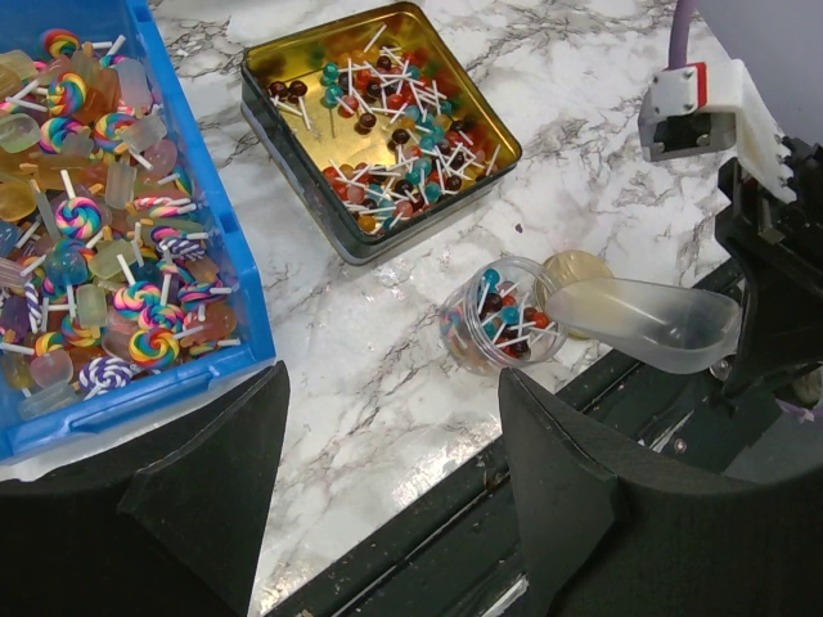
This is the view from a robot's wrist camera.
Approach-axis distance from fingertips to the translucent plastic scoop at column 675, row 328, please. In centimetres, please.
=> Roughly 11.6cm.
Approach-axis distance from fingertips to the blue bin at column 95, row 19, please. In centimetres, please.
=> Roughly 24.7cm.
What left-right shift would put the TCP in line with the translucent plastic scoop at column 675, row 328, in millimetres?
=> That's 172mm to the right.
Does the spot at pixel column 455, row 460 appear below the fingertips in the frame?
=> Yes.
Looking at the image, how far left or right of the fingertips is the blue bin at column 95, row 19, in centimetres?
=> Roughly 18.5cm to the left for the blue bin at column 95, row 19.
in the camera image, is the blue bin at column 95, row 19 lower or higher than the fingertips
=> In the camera image, the blue bin at column 95, row 19 appears higher than the fingertips.
